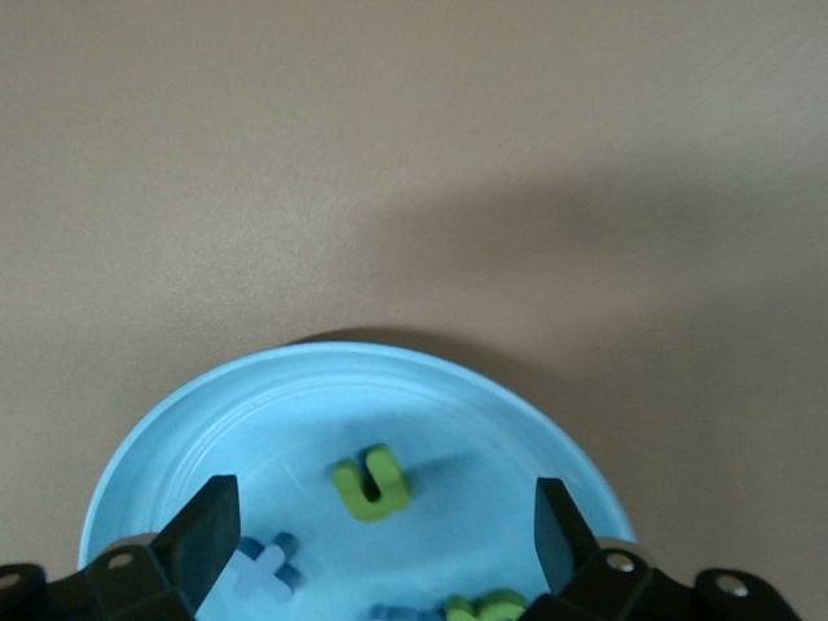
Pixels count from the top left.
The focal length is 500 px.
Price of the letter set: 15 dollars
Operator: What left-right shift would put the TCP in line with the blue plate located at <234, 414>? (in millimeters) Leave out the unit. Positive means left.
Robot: 58
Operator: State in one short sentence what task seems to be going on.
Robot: A gripper seems to be positioned to pick up or place small letter-like pieces on a plate.
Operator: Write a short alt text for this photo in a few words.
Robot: Robot gripper over colorful pieces on a plate
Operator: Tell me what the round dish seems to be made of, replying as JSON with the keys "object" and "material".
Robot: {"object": "round dish", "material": "plastic"}
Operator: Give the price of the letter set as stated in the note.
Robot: 15 dollars
